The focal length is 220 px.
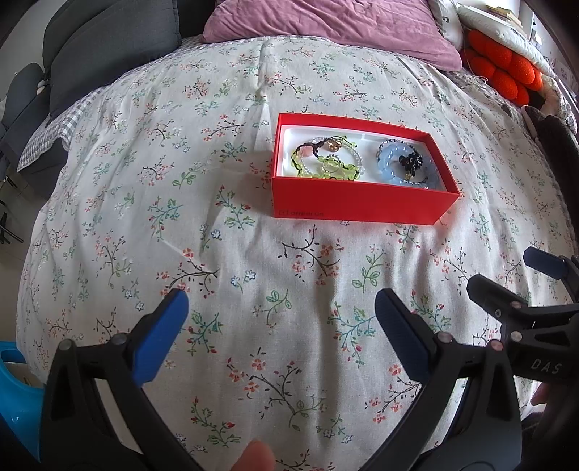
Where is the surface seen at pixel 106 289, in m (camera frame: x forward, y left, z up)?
(0.173, 0.180, -0.063)

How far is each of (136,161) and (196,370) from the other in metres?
0.277

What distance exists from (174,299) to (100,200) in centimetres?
26.4

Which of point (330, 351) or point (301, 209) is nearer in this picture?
point (330, 351)

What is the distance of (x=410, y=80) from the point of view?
0.312 m

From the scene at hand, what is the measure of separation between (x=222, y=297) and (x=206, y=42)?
2.248 feet

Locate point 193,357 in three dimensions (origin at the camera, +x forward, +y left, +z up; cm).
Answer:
(14.9, 7.0, -10.4)

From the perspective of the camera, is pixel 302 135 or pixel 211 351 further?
pixel 302 135

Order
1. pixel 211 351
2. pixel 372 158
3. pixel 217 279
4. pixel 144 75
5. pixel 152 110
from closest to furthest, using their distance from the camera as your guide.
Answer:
1. pixel 211 351
2. pixel 217 279
3. pixel 372 158
4. pixel 152 110
5. pixel 144 75

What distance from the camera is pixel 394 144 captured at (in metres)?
0.209

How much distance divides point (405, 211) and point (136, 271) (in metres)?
0.266

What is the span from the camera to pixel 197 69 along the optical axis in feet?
1.096

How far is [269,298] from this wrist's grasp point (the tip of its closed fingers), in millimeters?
52

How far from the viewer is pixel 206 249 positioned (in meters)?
0.193

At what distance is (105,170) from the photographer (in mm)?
284

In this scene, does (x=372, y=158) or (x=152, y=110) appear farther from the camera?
(x=152, y=110)

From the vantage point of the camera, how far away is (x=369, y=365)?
143mm

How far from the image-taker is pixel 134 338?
0.205 feet

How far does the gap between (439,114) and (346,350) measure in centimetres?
41.7

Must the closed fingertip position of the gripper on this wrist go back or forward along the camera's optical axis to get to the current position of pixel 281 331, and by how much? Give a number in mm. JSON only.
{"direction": "forward", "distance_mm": 31}

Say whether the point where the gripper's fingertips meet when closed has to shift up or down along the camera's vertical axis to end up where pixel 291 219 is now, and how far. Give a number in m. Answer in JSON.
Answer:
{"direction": "up", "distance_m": 0.043}

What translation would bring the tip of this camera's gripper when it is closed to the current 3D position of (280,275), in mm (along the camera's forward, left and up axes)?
(55, -1, -5)

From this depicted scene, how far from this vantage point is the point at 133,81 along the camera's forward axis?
373mm

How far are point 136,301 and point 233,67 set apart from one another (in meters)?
0.398

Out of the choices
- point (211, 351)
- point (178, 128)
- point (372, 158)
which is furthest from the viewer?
point (178, 128)

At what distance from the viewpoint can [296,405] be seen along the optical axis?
130mm

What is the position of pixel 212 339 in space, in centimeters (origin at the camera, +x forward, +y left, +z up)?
(15.8, 5.4, -8.9)
